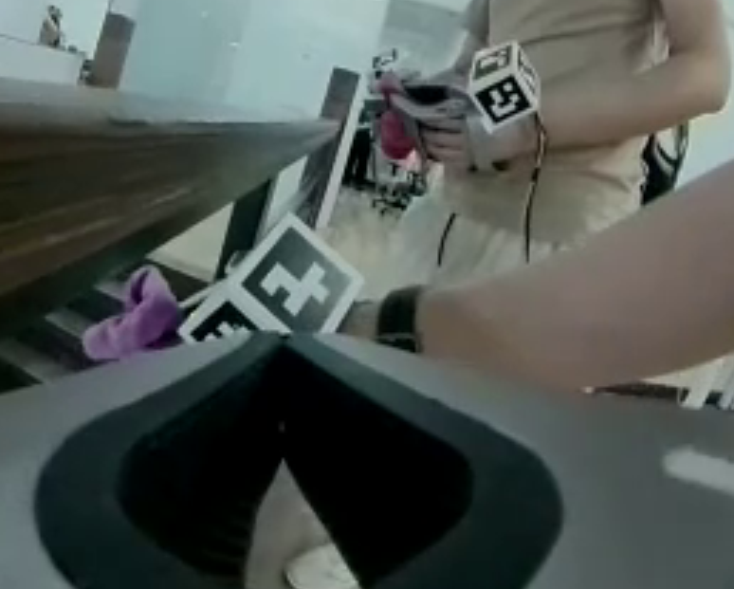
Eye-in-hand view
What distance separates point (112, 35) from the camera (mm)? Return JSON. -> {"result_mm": 1694}
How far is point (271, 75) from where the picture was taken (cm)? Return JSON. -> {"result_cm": 340.6}
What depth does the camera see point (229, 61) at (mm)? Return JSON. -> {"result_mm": 3331}
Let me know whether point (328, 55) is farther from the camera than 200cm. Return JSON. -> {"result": true}
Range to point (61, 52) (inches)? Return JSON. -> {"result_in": 57.8}
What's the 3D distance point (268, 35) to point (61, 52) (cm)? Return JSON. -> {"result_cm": 223.0}
